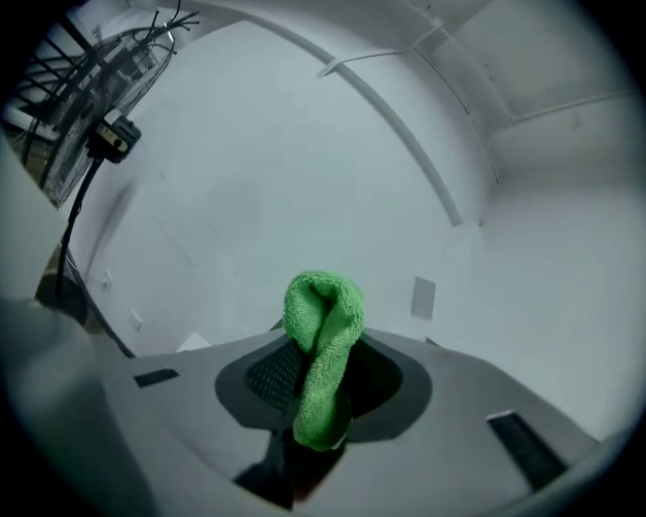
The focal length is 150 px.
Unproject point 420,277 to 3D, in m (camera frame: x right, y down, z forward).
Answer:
(0.570, 0.115, 0.819)

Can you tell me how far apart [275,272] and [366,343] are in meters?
0.593

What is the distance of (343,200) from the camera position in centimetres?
64.2

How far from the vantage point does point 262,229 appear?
23.28 inches

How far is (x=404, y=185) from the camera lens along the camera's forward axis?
0.715 m

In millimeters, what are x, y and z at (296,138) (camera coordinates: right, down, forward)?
(-110, -489, 534)

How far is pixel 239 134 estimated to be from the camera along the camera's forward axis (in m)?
0.474

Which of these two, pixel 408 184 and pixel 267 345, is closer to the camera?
pixel 267 345

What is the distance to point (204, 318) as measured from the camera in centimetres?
57.0

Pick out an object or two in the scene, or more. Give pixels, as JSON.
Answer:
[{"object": "cloth", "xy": [322, 354]}]

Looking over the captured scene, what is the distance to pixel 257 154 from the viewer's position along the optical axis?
0.514 metres

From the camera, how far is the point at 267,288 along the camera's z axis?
24.86 inches

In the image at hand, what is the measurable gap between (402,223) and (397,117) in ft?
1.963

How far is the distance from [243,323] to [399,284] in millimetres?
797

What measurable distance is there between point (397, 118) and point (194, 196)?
104.8 centimetres

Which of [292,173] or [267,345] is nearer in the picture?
[267,345]

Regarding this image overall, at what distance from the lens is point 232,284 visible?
23.32 inches
